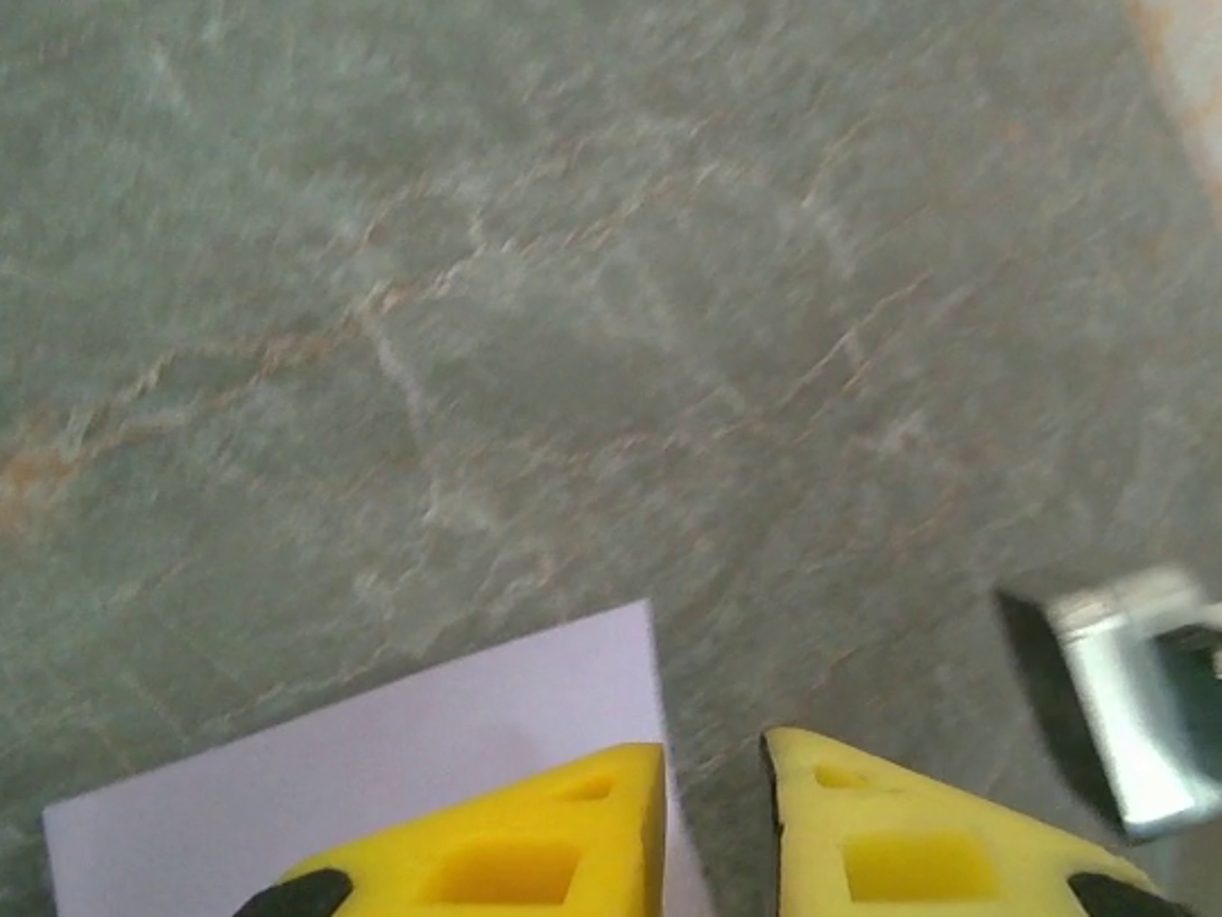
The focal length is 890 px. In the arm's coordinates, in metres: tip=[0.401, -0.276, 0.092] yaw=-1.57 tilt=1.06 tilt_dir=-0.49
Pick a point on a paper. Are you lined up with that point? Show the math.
Paper: at (157, 854)
Going straight down, the gripper lands at: (423, 807)
Offset right in the picture ~ -0.038 m
Offset up in the picture ~ -0.008 m
Picture right, in the arm's axes = (cos(yaw), sin(yaw)) = (cos(-1.57), sin(-1.57)) = (0.001, -1.000)
Picture up, in the arm's axes = (-sin(yaw), cos(yaw)) = (1.000, 0.001)
Move = offset right * picture right + offset up * picture up = -0.038 * (0.001, -1.000) + (-0.008) * (1.000, 0.001) = (-0.008, 0.038) m
Target = tip + move = (0.401, -0.276) + (-0.008, 0.038) = (0.393, -0.238) m
Distance to move = sqrt((-0.008)**2 + 0.038**2) = 0.039 m
Lined up (within 0.02 m)? 0.039 >= 0.02, so no
